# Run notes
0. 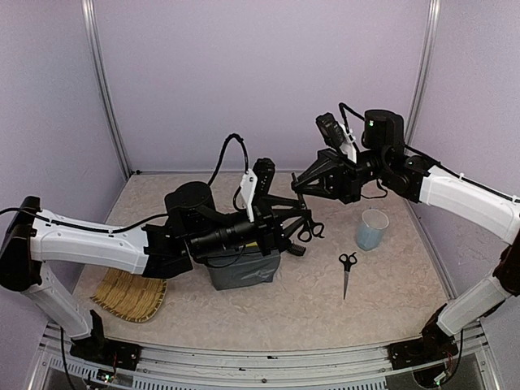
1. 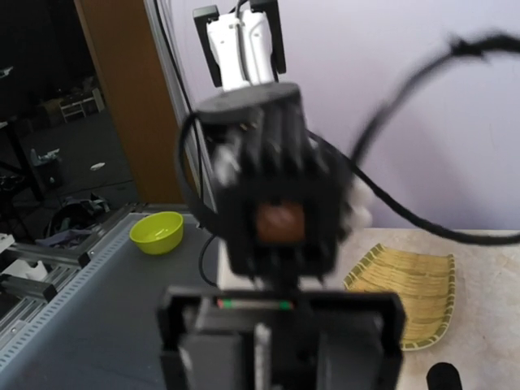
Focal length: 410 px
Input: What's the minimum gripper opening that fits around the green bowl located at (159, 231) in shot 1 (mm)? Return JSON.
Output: {"answer_mm": 115}
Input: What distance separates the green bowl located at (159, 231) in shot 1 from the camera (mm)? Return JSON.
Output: {"answer_mm": 886}
